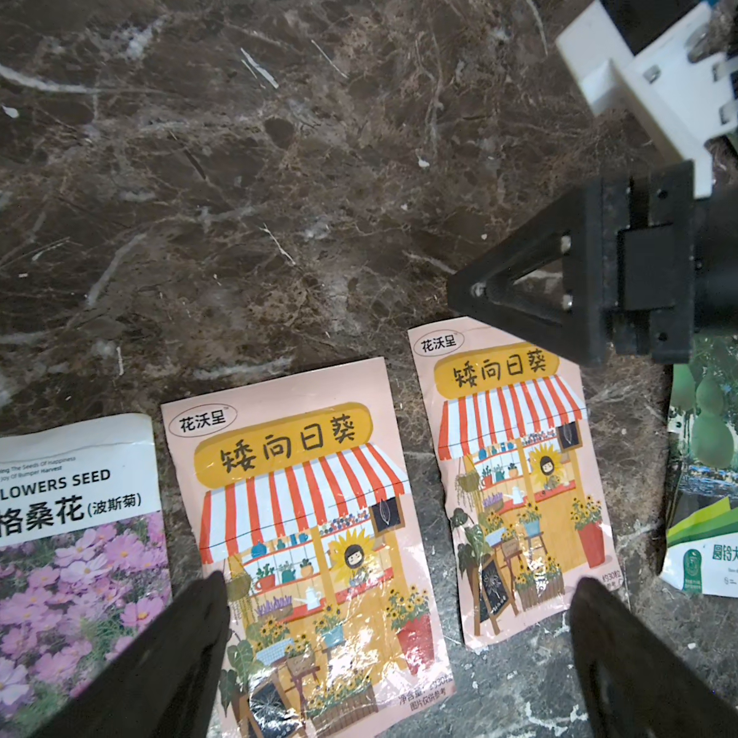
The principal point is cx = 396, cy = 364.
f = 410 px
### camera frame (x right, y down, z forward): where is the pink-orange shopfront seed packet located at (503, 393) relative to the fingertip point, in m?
(0.067, -0.036, 0.155)

